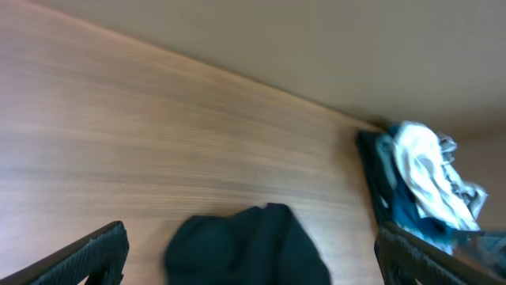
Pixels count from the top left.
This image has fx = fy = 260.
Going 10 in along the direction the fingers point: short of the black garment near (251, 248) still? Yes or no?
No.
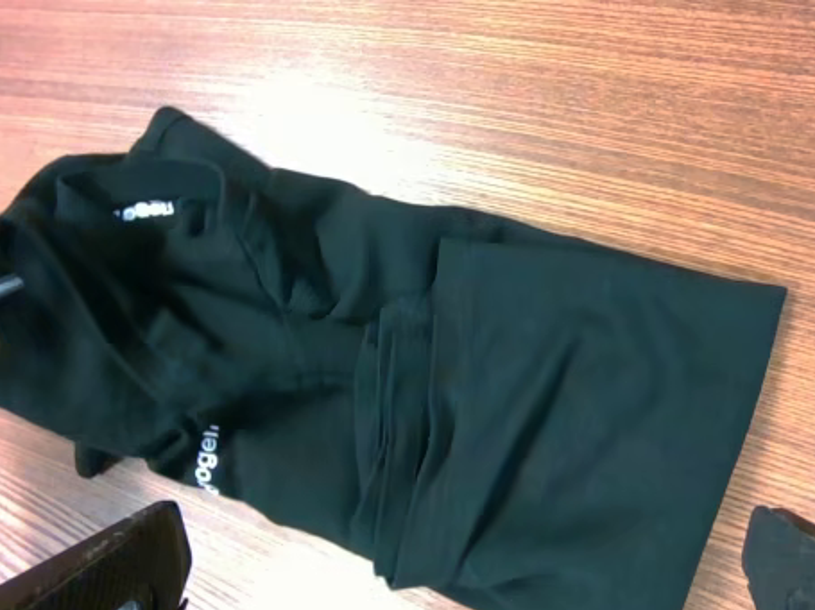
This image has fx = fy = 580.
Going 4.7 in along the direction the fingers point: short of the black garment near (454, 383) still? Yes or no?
Yes.
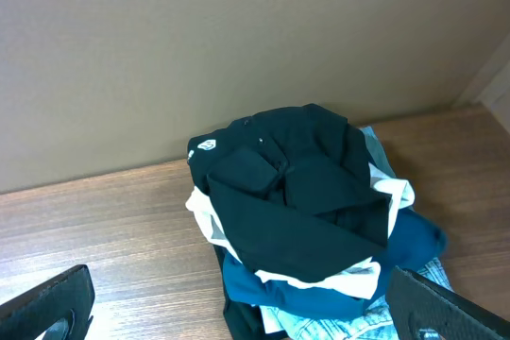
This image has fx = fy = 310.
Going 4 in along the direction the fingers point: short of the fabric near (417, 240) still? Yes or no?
Yes.
